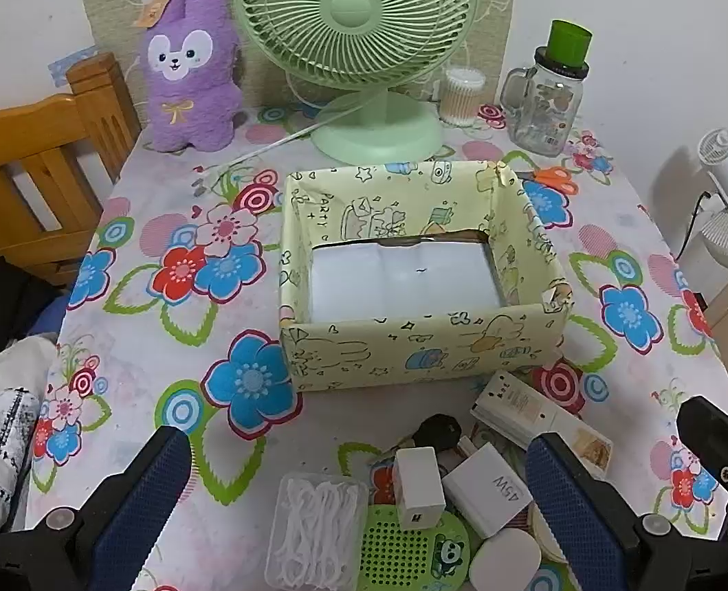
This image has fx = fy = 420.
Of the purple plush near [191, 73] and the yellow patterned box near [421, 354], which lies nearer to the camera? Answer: The yellow patterned box
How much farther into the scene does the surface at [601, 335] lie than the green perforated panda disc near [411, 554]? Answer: 11.1 cm
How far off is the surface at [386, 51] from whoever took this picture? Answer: 33.6 cm
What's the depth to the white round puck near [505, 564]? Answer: 23.8 cm
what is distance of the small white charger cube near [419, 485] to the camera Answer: 24.7 cm
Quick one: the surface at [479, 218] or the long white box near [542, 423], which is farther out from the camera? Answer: The surface at [479, 218]
